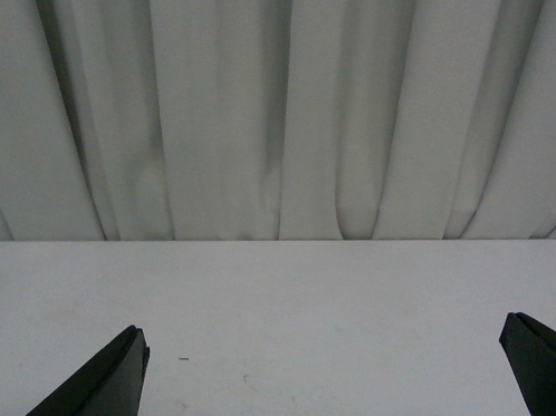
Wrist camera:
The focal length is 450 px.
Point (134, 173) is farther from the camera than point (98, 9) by 11.6 cm.
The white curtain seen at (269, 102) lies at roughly 50.7 cm from the camera.
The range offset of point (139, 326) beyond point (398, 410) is 9.4 cm.
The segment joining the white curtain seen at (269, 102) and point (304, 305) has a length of 23.3 cm.
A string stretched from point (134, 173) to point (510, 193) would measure 47.7 cm.
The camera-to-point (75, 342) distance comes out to 44.8 cm.
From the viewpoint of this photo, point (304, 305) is 50.0 cm away.
